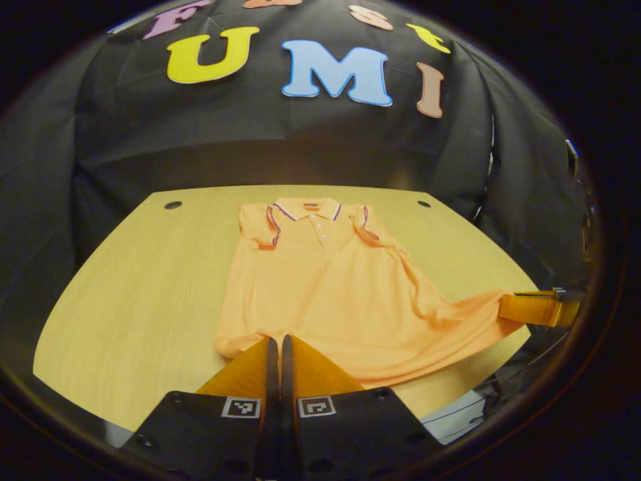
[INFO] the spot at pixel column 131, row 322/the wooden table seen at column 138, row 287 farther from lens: The wooden table seen at column 138, row 287.
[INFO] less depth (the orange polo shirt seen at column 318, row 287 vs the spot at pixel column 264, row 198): The orange polo shirt seen at column 318, row 287.
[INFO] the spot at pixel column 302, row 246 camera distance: 16.9 inches.
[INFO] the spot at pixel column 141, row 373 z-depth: 5.6 inches.
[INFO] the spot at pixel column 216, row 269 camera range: 13.3 inches.
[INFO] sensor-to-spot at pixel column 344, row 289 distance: 13.3 inches.
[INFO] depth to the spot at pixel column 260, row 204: 21.6 inches.
